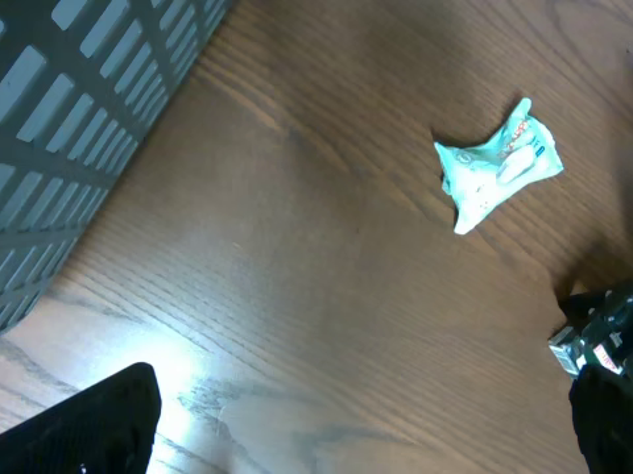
1. So how far away from us is the point at [25, 116] in this picture in centimetres? Use a full sentence.
The point at [25, 116] appears at a camera distance of 17.0 centimetres.
2. please estimate depth for the point at [329, 421]
(Unit: centimetres) Use a full sentence.
The point at [329, 421] is at a depth of 35.9 centimetres.
3. Give me the direct distance from the point at [216, 403] to the point at [25, 116]. (Unit: centimetres) Use a full sentence.
A string stretched from the point at [216, 403] to the point at [25, 116] would measure 25.2 centimetres.
4. Next, the distance between the point at [211, 287] and the point at [329, 421]. (Unit: centimetres) Use a full sentence.
The point at [211, 287] and the point at [329, 421] sit about 14.8 centimetres from each other.
